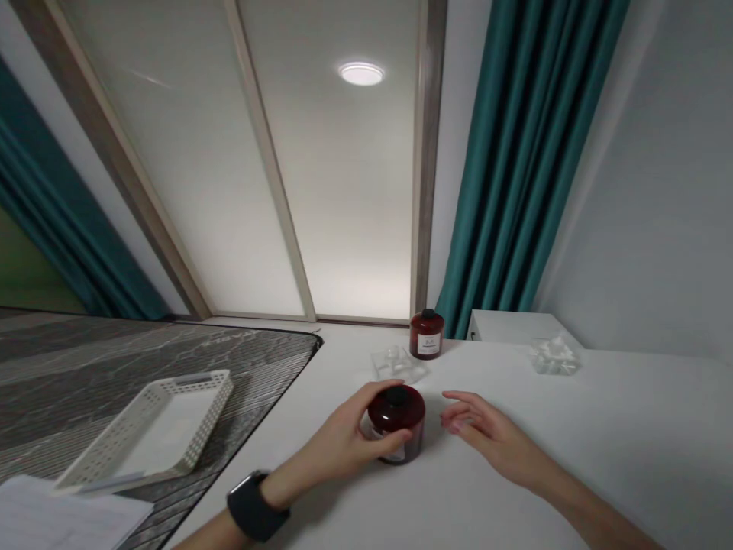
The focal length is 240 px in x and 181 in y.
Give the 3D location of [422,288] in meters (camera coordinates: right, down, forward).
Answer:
(0.345, 0.110, 1.423)

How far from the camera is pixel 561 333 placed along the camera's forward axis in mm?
419

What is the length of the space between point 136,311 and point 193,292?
1.277ft

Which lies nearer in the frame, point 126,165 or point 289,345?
point 289,345

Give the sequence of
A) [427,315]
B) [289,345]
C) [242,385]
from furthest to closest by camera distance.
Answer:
[289,345], [242,385], [427,315]

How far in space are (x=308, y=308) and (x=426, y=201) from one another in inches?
55.16

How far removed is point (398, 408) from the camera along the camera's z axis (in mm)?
293

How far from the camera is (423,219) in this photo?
1.200 m

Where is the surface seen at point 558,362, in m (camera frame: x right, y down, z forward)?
(0.413, 0.250, 0.449)

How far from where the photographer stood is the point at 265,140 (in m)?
1.316

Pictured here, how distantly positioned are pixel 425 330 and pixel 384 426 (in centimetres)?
23.6

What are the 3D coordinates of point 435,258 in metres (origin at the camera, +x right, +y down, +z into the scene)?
(0.379, -0.119, 1.258)

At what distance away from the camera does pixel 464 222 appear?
1033 mm

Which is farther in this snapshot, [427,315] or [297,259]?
[297,259]

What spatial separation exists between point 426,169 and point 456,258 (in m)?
0.565

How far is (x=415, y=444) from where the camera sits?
0.304 meters

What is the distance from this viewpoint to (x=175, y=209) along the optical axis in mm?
1767

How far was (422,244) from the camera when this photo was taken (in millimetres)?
1273

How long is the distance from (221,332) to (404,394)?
971 mm

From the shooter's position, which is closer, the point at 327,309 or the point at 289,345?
the point at 289,345

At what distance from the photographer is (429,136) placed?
1.002 meters

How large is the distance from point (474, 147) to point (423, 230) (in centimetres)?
50.5

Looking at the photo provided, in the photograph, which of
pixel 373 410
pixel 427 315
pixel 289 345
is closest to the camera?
pixel 373 410
